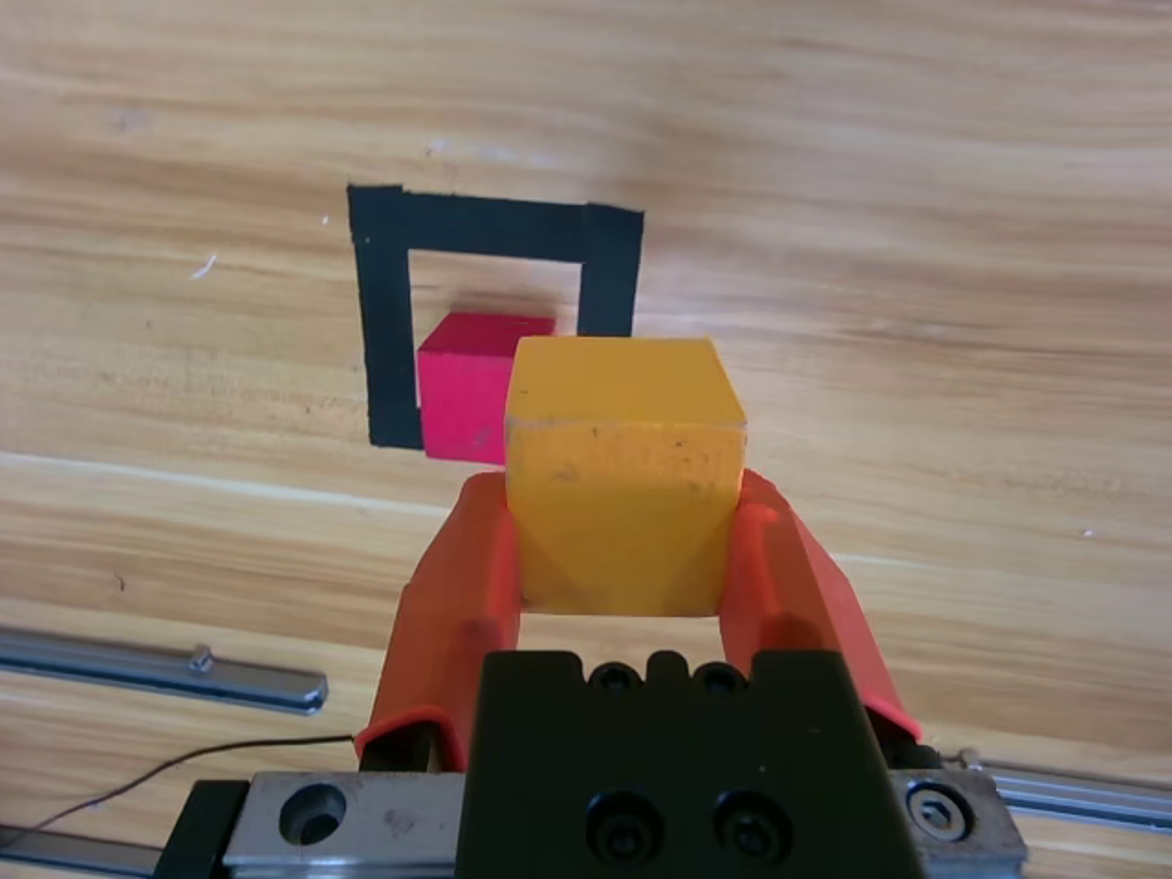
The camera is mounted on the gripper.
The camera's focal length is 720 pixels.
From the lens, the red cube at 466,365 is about 23 centimeters away.
